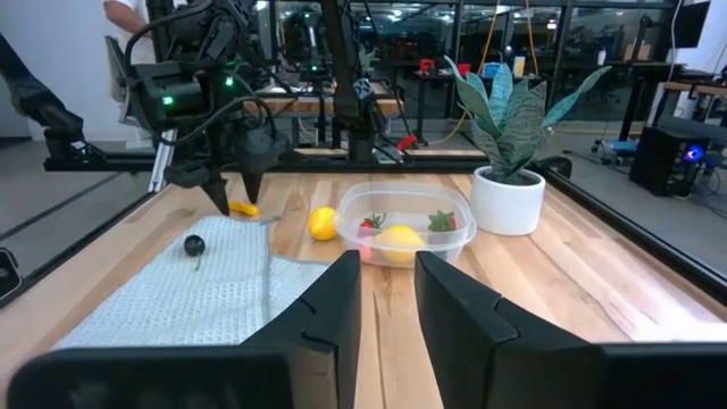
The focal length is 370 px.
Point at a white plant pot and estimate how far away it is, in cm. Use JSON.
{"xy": [506, 205], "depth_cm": 49.4}
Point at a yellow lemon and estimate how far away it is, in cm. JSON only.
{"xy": [322, 227], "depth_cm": 46.8}
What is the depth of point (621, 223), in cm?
52.2
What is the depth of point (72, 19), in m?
3.270
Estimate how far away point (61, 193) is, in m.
2.886
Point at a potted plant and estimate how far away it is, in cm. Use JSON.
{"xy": [511, 119], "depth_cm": 45.0}
